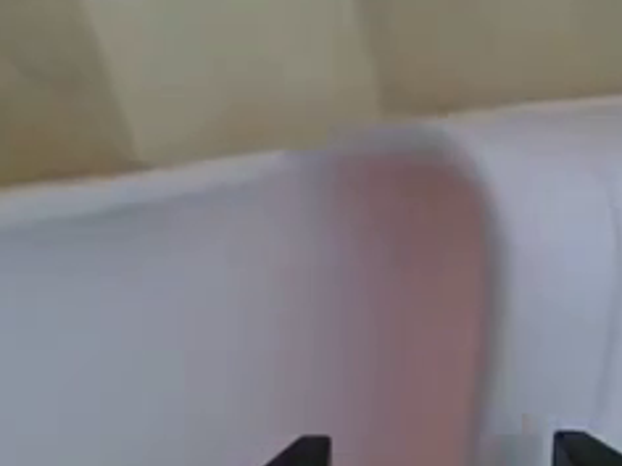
**please estimate depth for the spot at pixel (25, 175)
Roughly is fine. Use a full sentence.**
The spot at pixel (25, 175) is at a depth of 14 cm.

**Find the depth of the spot at pixel (583, 59). Roughly is fine. Use a full sentence.**
From the viewpoint of this photo, the spot at pixel (583, 59) is 18 cm away.

**Distance from camera to the spot at pixel (581, 77) minus distance to the spot at pixel (214, 185): what is it? Roughly is fine. Use a full sentence.**
The depth of the spot at pixel (581, 77) minus the depth of the spot at pixel (214, 185) comes out to 3 cm.

**Say the depth of the spot at pixel (251, 82). Roughly is fine. Use a full sentence.**
From the viewpoint of this photo, the spot at pixel (251, 82) is 15 cm away.

**What's the depth to the spot at pixel (151, 48)? Roughly is fine. Use a full sentence.**
Looking through the camera, the spot at pixel (151, 48) is about 15 cm away.

